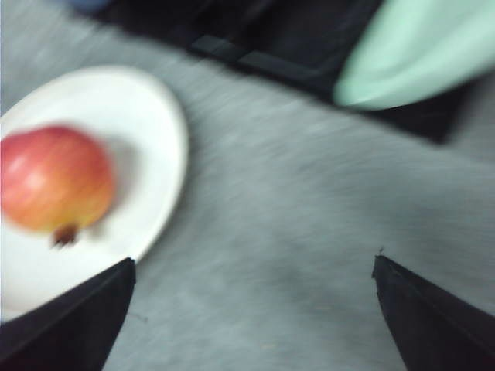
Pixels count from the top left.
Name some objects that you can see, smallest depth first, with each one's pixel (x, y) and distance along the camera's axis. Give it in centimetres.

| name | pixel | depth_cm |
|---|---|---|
| light green plastic object | [411, 51] | 19.8 |
| white plate | [141, 123] | 29.9 |

